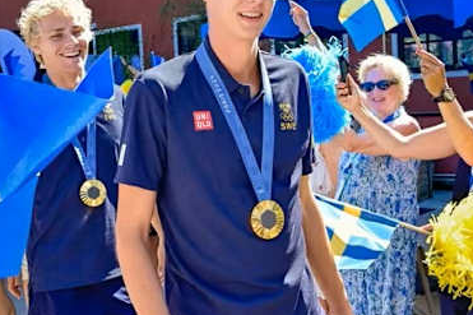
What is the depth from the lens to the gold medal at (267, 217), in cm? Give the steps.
Opposite edges: (267, 199), (267, 240)
True span across the line of sight ≈ 11.7 cm
Span in the image = 240 - 199 = 41 px
Focal length ≈ 700 px
Depth = focal length · true span / span in the image = 700 · 11.7 / 41 = 199.8 cm
